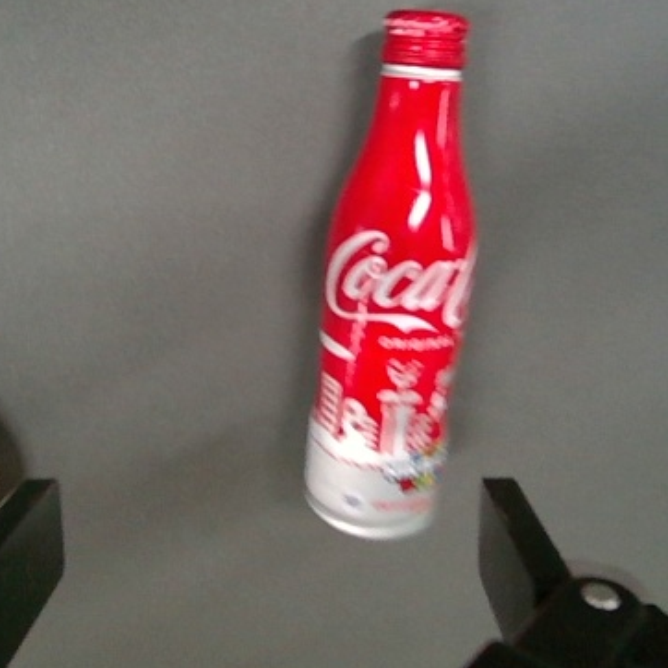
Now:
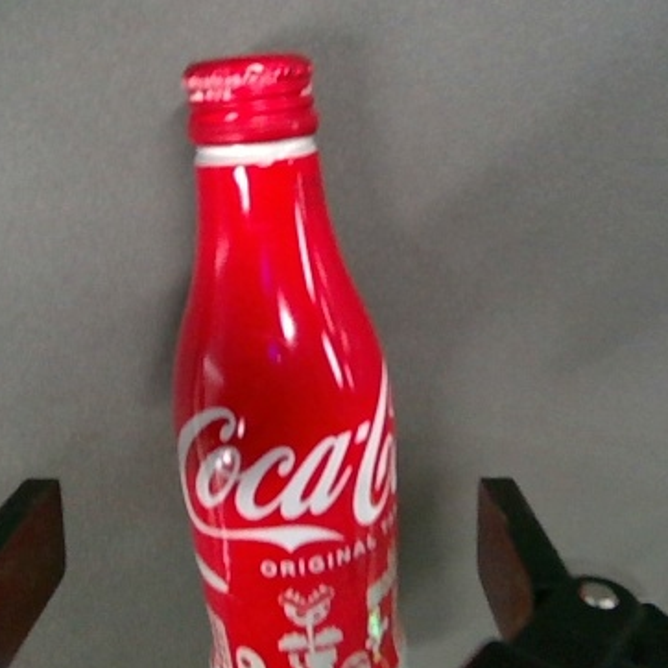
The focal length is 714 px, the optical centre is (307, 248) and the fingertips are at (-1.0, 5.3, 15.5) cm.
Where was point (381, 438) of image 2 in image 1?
[469, 276]
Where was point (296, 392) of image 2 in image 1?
[426, 228]
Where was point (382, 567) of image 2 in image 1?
[450, 362]
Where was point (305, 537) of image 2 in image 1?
[414, 324]
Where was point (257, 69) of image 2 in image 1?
[439, 20]
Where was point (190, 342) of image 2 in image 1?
[357, 187]
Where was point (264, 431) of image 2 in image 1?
[402, 250]
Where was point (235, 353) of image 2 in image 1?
[392, 197]
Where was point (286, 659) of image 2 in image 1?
[379, 408]
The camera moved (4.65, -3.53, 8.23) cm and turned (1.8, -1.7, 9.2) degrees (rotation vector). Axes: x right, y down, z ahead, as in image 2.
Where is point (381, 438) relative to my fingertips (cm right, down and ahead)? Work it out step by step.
Same point in image 1: (469, 276)
Lens distortion: small
Without the rotation = (469, 276) rotated by (-1.8, 1.7, -9.2) degrees = (496, 270)
Parallax in y = 270 - 438 = -168 px
Pixels from centre = 270 - 248 = 22 px
Depth = (focal length * move down - pixels from centre * move ahead) / parallax = (714 * (-3.53) - 22 * 8.23) / (-168) = (-2520.42 - 181.06) / (-168) = -2701.48 / (-168) = 16.1 cm
Right of the camera = (x - centre x) * depth / focal length = (381 - 307) * 16.1 / 714 = 1.7 cm
Down from the camera = (y - centre y) * depth / focal length = (438 - 248) * 16.1 / 714 = 4.3 cm
From the fingertips = (right, down, depth) - fingertips = (1.7, 4.3, 16.1) - (-1.0, 5.3, 15.5) = (2.7, -1.0, 0.6) cm
Between the fingers? maybe
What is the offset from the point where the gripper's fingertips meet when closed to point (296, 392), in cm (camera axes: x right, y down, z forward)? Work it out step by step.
Same point in image 1: (426, 228)
Lens distortion: small
Without the rotation = (426, 228) rotated by (-1.8, 1.7, -9.2) degrees = (445, 230)
Parallax in y = 230 - 392 = -162 px
Pixels from centre = 230 - 248 = -18 px
Depth = (focal length * move down - pixels from centre * move ahead) / parallax = (714 * (-3.53) - (-18) * 8.23) / (-162) = (-2520.42 - (-148.14)) / (-162) = -2372.28 / (-162) = 14.6 cm
Right of the camera = (x - centre x) * depth / focal length = (296 - 307) * 14.6 / 714 = -0.2 cm
Down from the camera = (y - centre y) * depth / focal length = (392 - 248) * 14.6 / 714 = 2.9 cm
From the fingertips = (right, down, depth) - fingertips = (-0.2, 2.9, 14.6) - (-1.0, 5.3, 15.5) = (0.8, -2.4, -0.9) cm
Between the fingers? no
